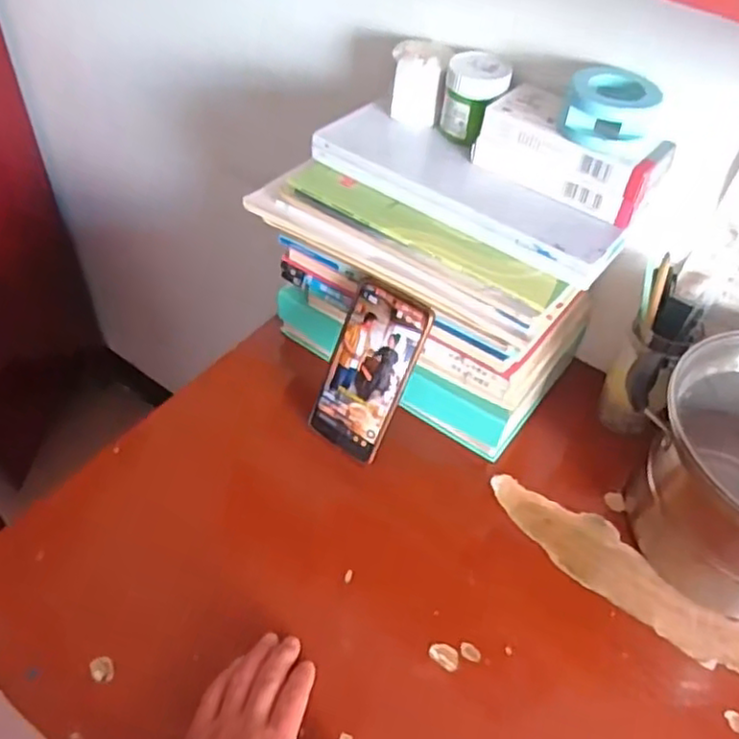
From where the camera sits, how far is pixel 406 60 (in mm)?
611

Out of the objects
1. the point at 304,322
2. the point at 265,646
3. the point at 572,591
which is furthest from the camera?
the point at 304,322

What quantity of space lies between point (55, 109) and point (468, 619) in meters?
1.060

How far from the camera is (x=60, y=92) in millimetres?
1121

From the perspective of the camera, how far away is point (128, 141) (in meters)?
1.226

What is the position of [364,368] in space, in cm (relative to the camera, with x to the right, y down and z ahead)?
(-0.5, -0.1, 62.2)

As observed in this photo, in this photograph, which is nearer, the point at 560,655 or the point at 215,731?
the point at 215,731

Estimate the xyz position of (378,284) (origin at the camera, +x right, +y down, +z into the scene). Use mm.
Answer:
(8, -74, 595)

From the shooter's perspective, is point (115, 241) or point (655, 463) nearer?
point (655, 463)

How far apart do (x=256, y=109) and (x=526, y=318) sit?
0.795m

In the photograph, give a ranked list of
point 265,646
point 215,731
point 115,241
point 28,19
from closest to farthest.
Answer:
point 215,731 → point 265,646 → point 28,19 → point 115,241

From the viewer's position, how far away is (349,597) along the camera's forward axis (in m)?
0.568

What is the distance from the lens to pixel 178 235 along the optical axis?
138.4 centimetres

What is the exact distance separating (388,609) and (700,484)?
270 mm

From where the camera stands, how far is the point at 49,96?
3.682 feet

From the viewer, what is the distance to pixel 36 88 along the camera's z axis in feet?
3.623

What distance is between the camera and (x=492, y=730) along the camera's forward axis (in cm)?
50.2

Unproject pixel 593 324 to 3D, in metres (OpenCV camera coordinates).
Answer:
(0.243, -0.048, 0.739)

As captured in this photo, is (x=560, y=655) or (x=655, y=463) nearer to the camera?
(x=560, y=655)

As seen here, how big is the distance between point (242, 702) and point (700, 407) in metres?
0.452

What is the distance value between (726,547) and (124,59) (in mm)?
1103

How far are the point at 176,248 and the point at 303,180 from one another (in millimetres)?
871

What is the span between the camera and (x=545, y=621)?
1.832 feet
